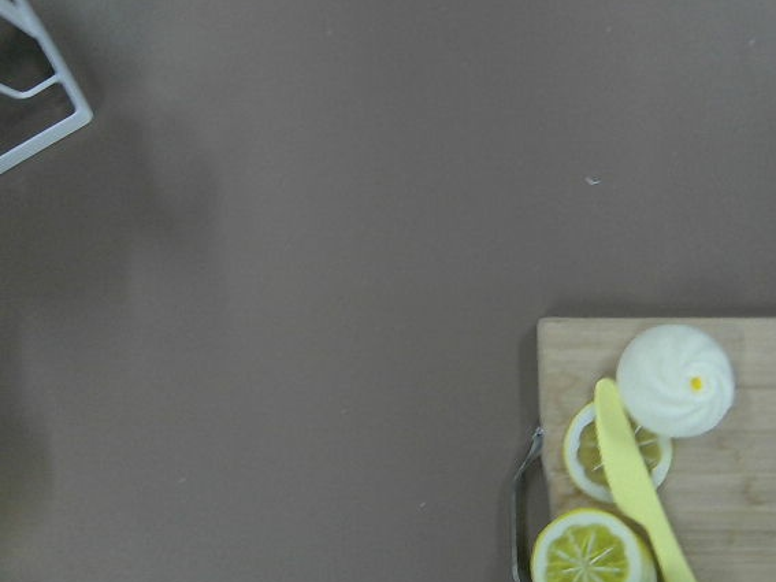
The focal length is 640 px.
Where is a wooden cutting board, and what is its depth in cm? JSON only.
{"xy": [768, 495], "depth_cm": 35.0}
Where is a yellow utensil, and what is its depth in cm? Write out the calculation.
Position in the image: (634, 492)
Endpoints: (618, 504), (654, 489)
Apparent size = sqrt((654 - 618)^2 + (504 - 489)^2) = 39 px
Real size: about 2.1 cm
Distance from the camera = focal length * real size / apparent size = 640 * 2.1 / 39 = 34.5 cm
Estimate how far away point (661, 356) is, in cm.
32.1
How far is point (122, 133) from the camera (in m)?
0.381
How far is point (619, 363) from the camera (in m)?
0.340
